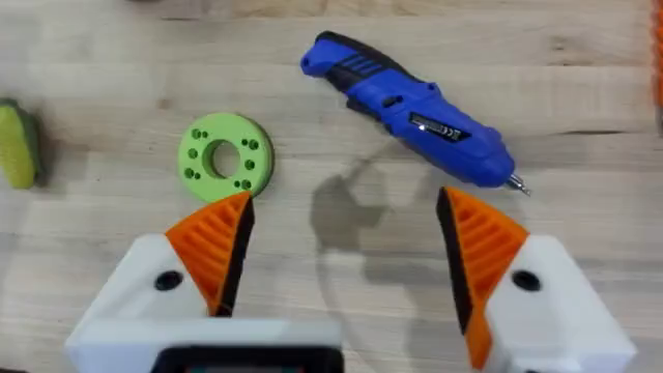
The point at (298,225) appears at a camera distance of 37 cm.
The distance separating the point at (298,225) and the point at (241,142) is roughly 10 cm.
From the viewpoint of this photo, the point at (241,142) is 36 cm away.
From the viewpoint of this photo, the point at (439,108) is 32 cm away.
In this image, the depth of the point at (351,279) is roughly 37 cm.
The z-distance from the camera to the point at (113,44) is 39 cm.
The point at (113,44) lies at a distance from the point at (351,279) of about 34 cm.
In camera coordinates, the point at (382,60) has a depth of 33 cm.
